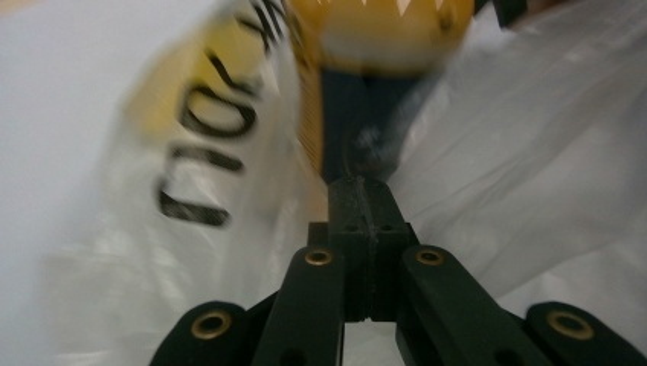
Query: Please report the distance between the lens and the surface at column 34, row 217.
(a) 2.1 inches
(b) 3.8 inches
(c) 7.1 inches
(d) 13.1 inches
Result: c
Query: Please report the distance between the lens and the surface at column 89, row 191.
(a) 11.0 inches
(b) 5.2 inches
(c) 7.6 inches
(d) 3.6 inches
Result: c
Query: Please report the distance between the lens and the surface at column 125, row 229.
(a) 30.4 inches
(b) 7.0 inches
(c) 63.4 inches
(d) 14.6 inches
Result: b
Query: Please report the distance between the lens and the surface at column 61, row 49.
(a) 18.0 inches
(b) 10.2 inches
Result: b
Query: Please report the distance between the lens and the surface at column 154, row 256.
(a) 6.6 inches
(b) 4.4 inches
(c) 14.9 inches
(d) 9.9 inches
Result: a
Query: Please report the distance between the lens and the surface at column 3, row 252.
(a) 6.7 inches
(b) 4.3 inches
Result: a
